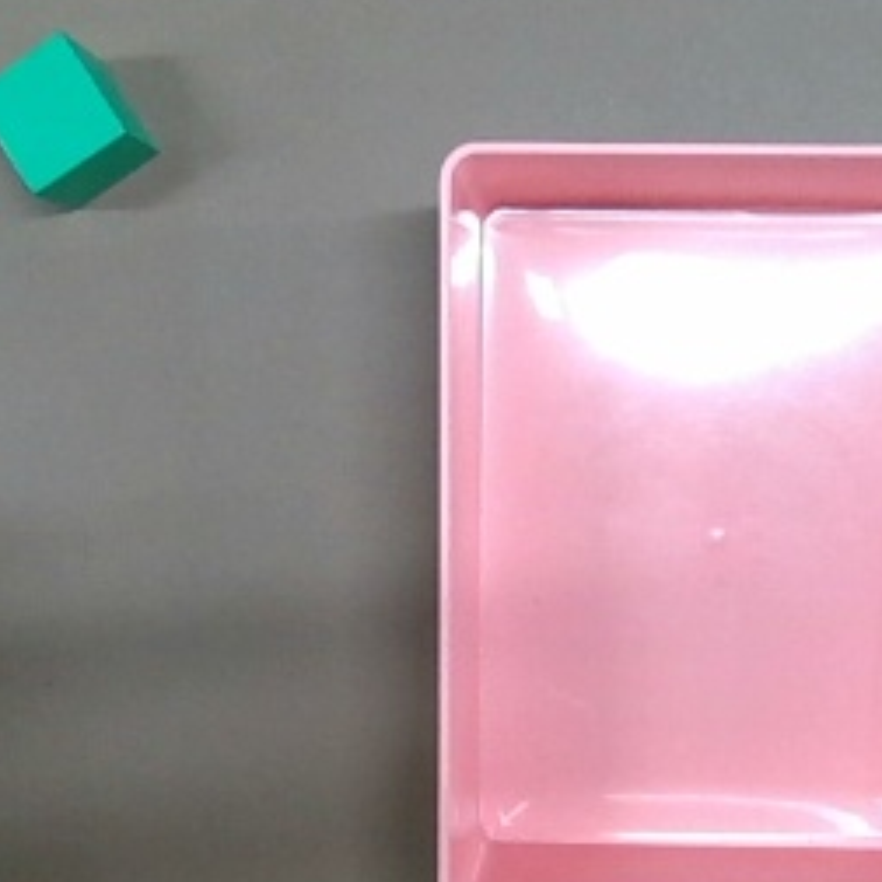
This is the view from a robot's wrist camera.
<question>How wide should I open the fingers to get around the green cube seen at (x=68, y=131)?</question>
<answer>about 5.5 centimeters</answer>
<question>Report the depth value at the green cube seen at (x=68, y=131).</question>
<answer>about 56.8 centimeters</answer>
